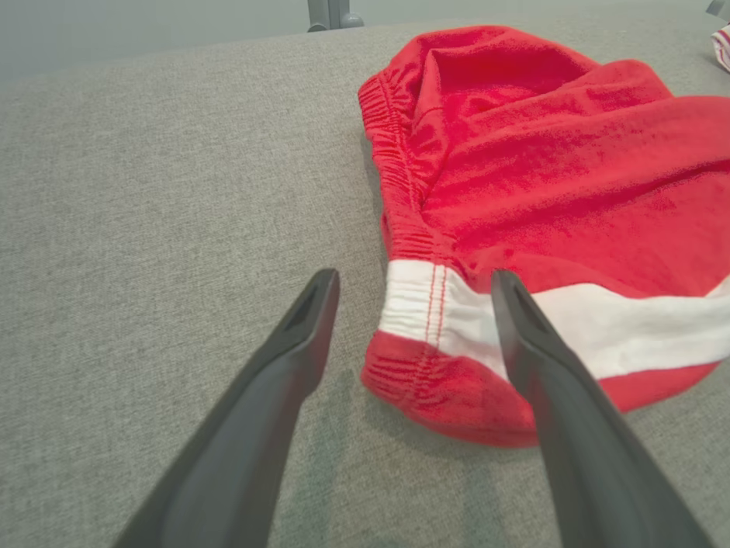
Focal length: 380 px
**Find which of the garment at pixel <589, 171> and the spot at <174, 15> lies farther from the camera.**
the spot at <174, 15>

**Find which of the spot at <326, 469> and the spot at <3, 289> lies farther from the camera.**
the spot at <3, 289>

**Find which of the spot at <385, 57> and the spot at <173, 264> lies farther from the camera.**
the spot at <385, 57>

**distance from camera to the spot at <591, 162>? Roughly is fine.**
16 cm

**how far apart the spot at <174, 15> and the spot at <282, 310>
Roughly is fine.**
58 cm

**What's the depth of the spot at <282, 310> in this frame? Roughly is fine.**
17 cm

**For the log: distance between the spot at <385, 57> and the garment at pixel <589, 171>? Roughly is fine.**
20 cm

